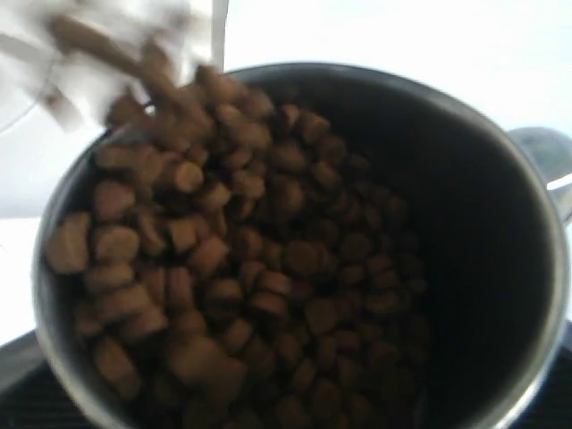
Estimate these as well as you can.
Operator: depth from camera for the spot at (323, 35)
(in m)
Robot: Its depth is about 0.336 m.
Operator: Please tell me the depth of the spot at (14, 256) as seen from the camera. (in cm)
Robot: Looks like 27.7 cm.
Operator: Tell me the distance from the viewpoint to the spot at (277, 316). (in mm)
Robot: Maybe 74 mm.
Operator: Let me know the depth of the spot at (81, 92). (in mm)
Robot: 283 mm from the camera.
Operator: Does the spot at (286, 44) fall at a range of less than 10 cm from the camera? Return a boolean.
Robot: false
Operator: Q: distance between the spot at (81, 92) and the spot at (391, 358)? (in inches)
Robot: ~10.8 in
